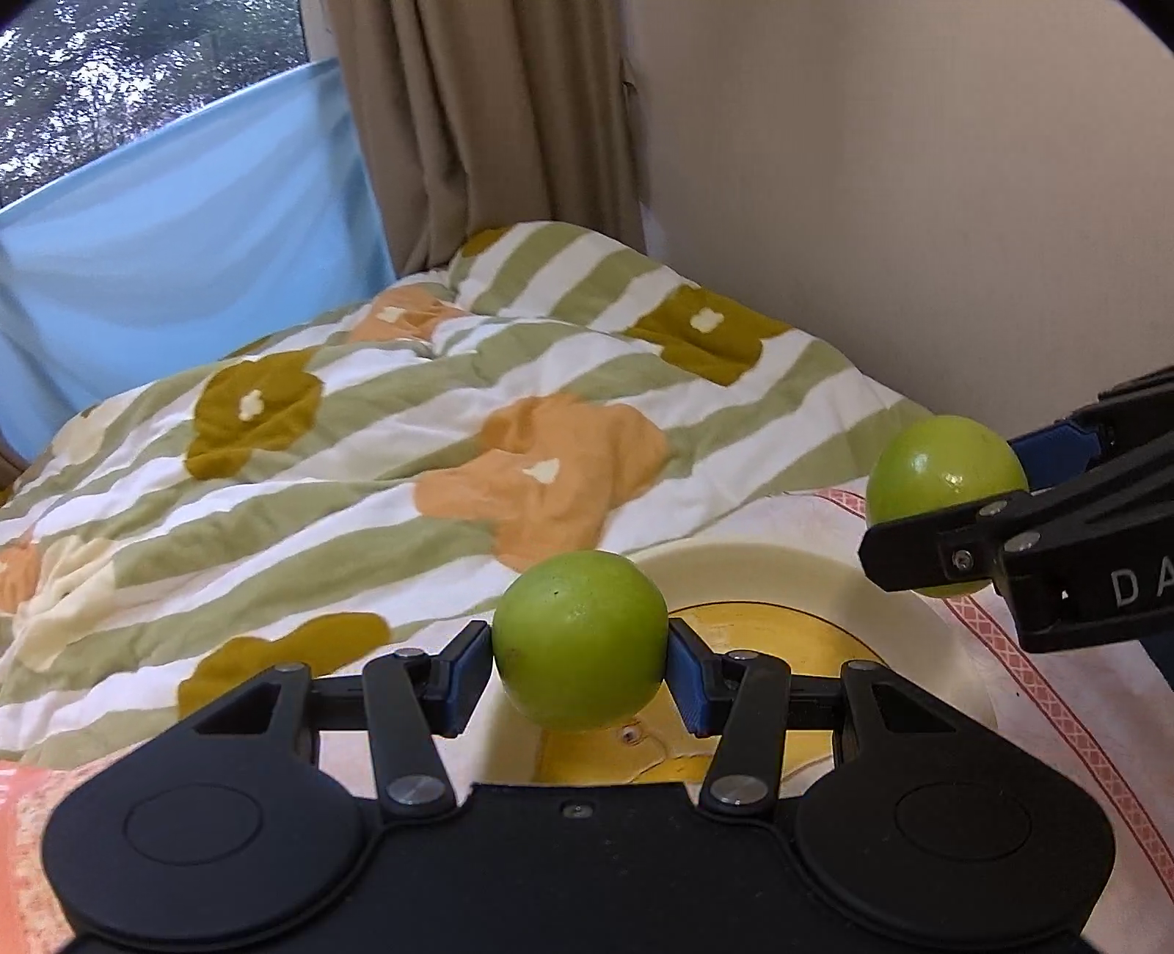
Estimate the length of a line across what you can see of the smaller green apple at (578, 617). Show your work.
Actual size ≈ 4.9 cm
Opposite edges: (567, 553), (597, 729)
Size in the image = √((597 - 567)² + (729 - 553)²) = 179 px
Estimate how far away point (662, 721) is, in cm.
20.8
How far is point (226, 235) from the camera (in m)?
0.95
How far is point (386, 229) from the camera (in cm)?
101.5
